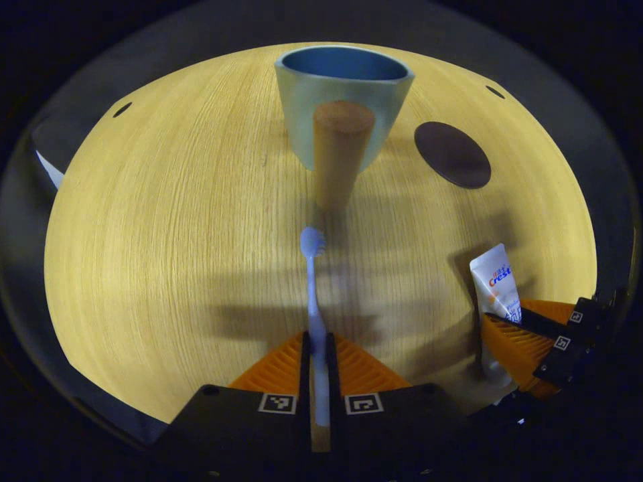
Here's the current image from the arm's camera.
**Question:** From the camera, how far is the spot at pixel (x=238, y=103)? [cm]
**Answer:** About 22.1 centimetres.

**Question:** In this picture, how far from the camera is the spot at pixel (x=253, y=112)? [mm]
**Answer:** About 216 millimetres.

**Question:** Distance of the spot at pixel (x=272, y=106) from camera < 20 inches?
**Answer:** Yes.

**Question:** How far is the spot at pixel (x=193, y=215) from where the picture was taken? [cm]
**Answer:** About 18.2 centimetres.

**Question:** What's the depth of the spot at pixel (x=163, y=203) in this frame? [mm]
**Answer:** About 184 millimetres.

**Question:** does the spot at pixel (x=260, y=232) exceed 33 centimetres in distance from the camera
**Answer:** No.

